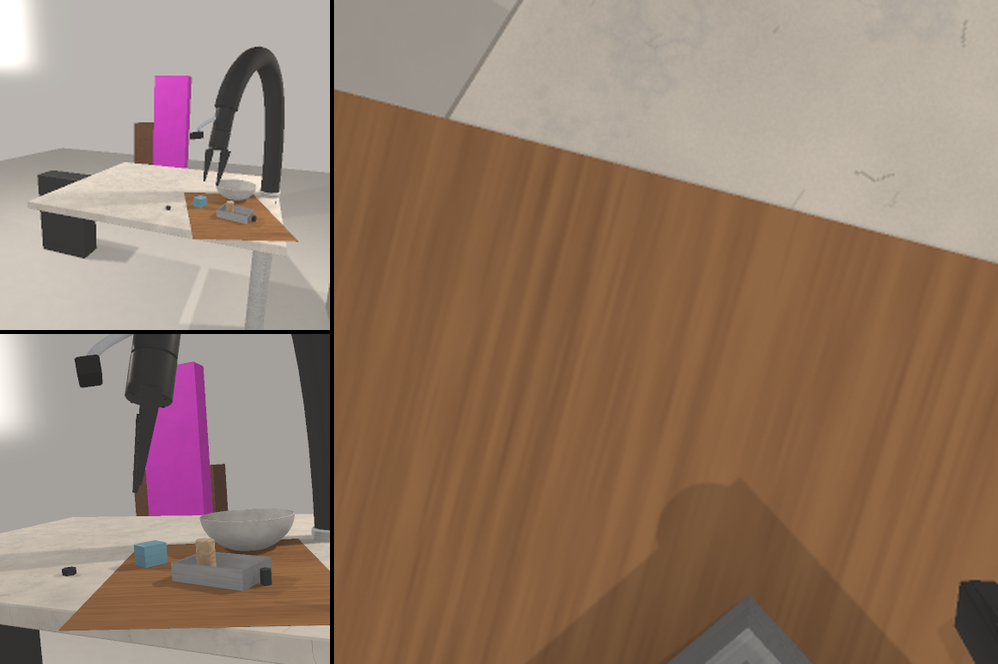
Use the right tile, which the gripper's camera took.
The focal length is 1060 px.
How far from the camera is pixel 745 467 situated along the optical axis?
0.911ft

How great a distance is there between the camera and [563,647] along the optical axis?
285 millimetres

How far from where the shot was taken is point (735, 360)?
0.28 meters

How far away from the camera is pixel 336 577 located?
290 mm

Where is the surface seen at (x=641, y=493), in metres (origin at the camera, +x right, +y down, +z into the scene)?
(-0.007, 0.043, 0.280)

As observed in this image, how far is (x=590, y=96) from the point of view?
275 mm

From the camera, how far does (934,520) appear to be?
274mm

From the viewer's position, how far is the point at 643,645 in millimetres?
283

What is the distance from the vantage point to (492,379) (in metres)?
0.28

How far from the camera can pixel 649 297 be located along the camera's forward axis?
277 millimetres
